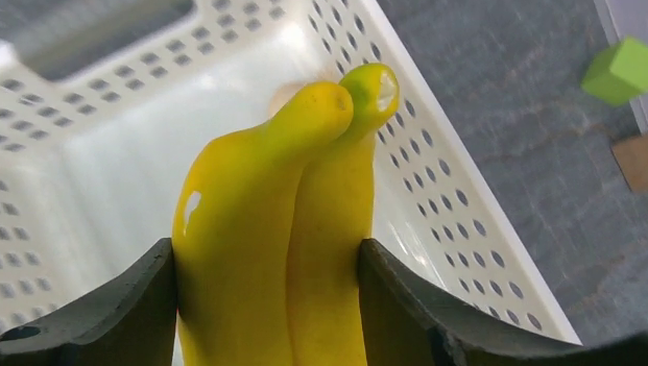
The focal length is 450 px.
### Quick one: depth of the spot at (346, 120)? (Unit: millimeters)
103 millimeters

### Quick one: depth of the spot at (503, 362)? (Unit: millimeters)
54 millimeters

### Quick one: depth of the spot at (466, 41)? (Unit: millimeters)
289 millimeters

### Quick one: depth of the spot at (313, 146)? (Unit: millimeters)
107 millimeters

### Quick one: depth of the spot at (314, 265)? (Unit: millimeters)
127 millimeters

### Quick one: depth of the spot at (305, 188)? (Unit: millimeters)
123 millimeters

